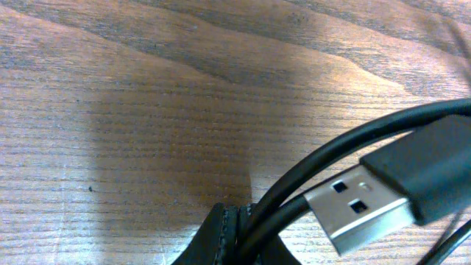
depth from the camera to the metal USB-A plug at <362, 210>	0.06 m
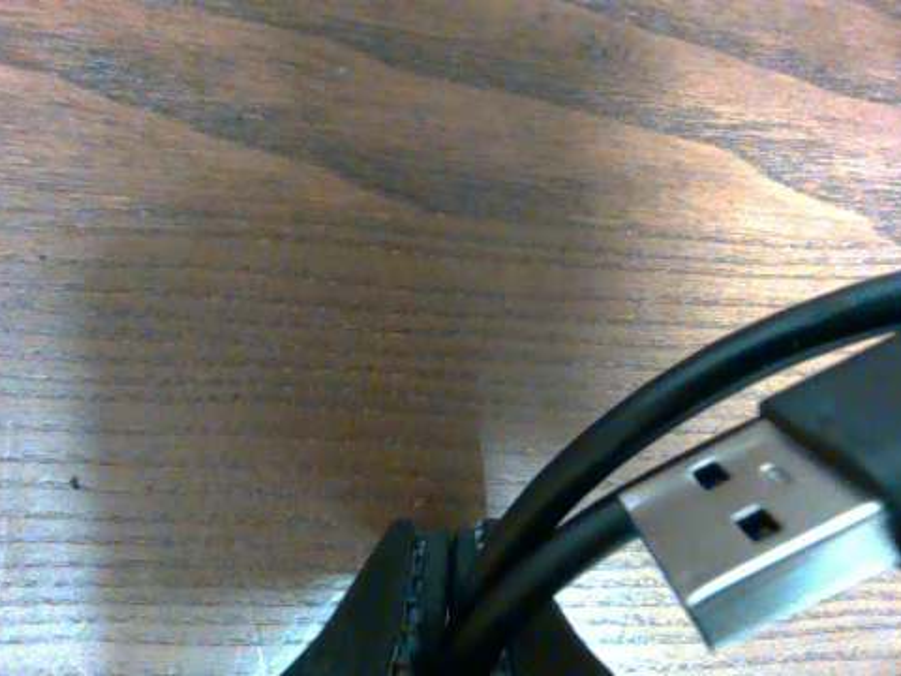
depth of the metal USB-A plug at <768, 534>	0.06 m
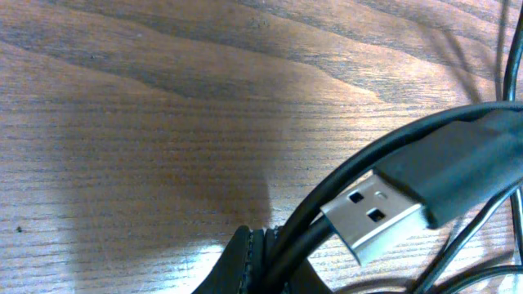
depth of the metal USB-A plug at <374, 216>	0.07 m
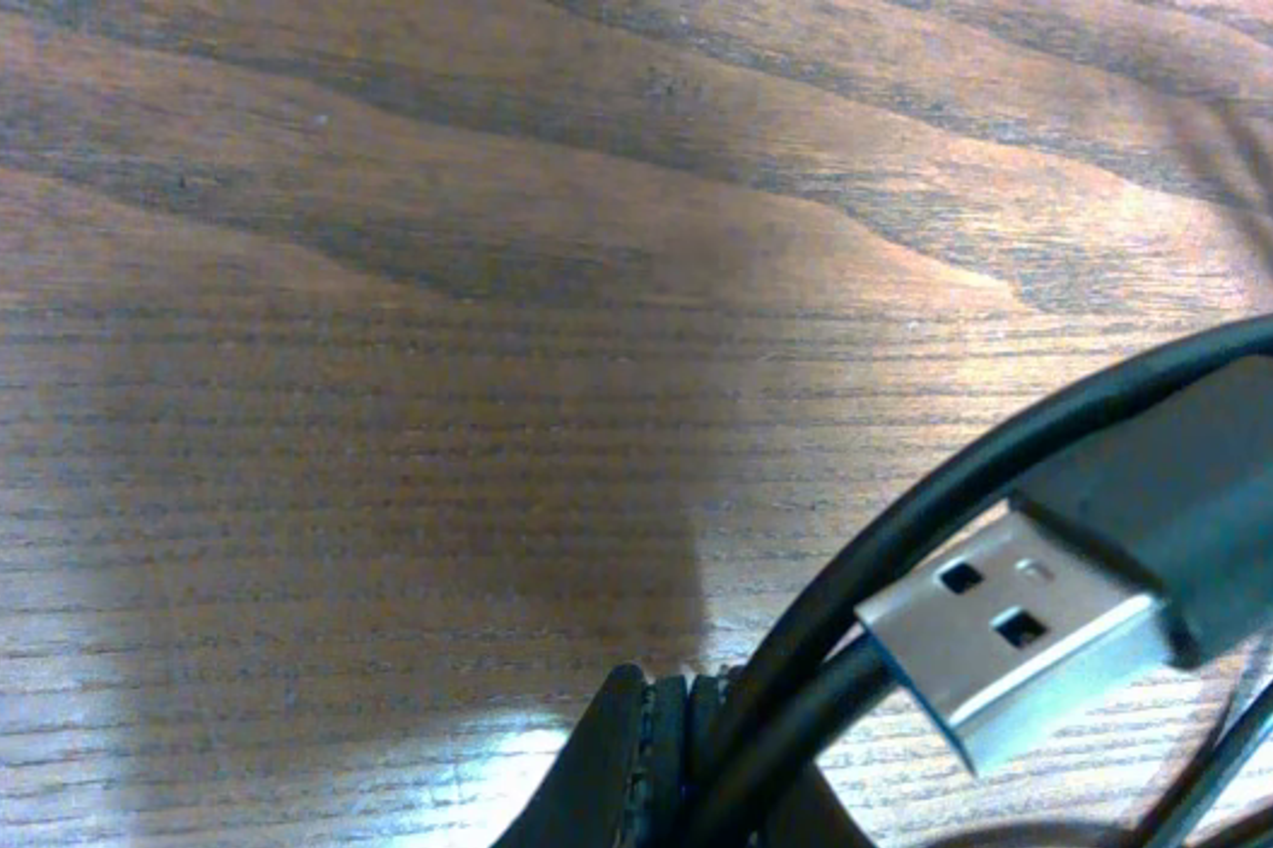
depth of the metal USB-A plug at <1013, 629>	0.07 m
